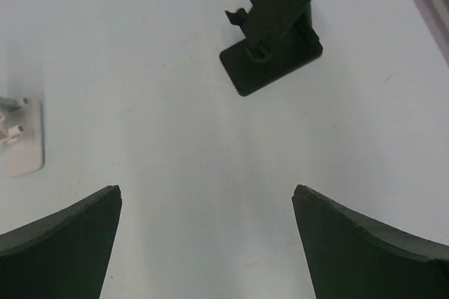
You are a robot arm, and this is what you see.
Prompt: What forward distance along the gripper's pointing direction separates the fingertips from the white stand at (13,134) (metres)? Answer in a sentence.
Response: Only counting the approach direction, the white stand at (13,134) is forward of the fingertip plane by 0.193 m.

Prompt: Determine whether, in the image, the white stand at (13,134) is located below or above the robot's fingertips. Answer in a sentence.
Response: The white stand at (13,134) appears above the robot's fingertips in the image.

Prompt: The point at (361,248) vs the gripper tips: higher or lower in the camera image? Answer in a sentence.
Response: The point at (361,248) is lower in the camera image.

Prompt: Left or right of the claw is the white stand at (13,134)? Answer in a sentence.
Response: The white stand at (13,134) lies to the gripper's left.

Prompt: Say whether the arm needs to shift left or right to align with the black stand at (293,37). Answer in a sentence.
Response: In this image, the black stand at (293,37) sits on the gripper's right.

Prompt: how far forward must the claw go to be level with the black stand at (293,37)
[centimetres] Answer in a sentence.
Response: Counting only the direction the gripper points, the black stand at (293,37) is ahead of the jaw tips by 27.3 cm.

